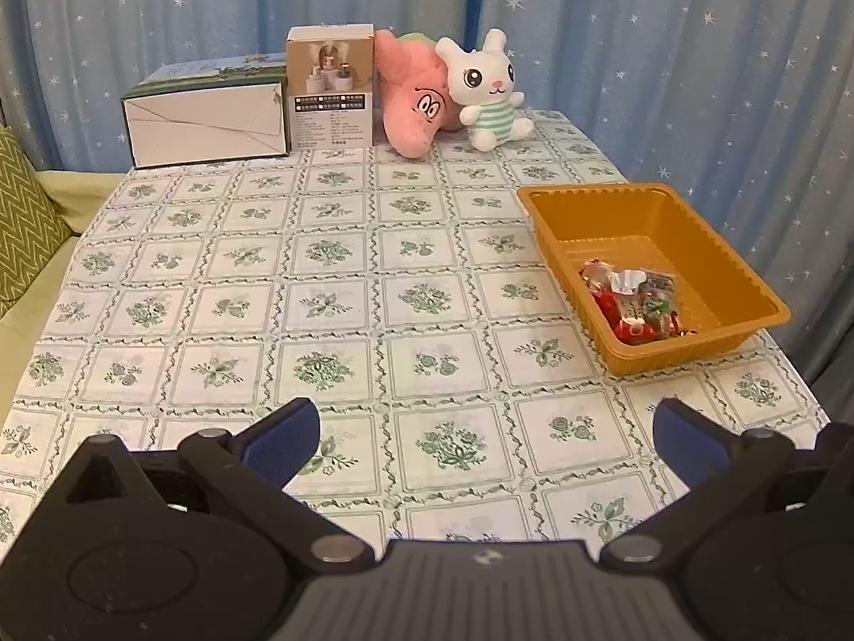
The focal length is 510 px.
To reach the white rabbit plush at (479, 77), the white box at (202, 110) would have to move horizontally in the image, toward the right.
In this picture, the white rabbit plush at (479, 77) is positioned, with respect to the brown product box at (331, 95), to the right.
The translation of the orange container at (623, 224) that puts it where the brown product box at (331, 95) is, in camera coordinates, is 16.3 inches left, 8.3 inches up and 3.2 inches forward.
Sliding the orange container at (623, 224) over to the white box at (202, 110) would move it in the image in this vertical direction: up.
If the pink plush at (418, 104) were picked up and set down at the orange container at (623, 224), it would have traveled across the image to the right.
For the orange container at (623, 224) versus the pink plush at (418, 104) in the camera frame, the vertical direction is down.
